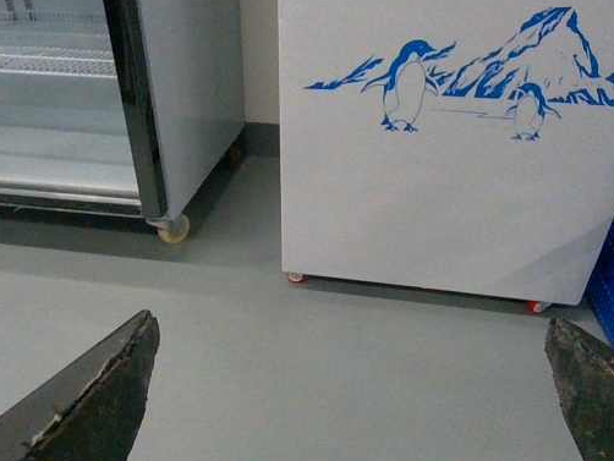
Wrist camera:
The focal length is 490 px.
pixel <321, 83> z-depth: 67.6 centimeters
pixel <506, 99> depth from viewpoint: 64.2 centimeters
pixel <584, 124> vs pixel <154, 132> closest: Pixel <584, 124>
